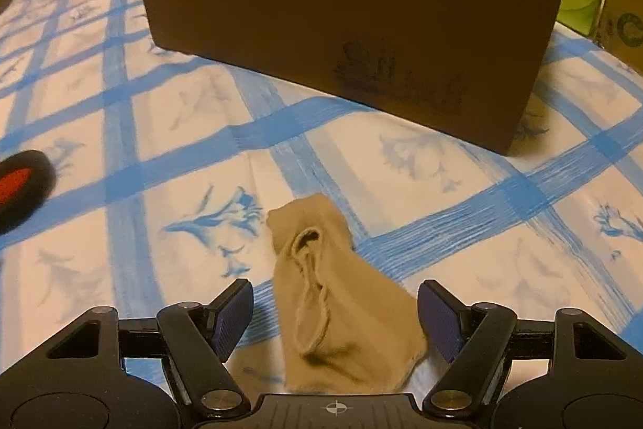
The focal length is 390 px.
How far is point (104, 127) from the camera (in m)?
0.264
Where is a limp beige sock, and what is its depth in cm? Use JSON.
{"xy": [337, 313], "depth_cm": 15.6}
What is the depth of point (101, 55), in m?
0.343
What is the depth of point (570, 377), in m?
0.057
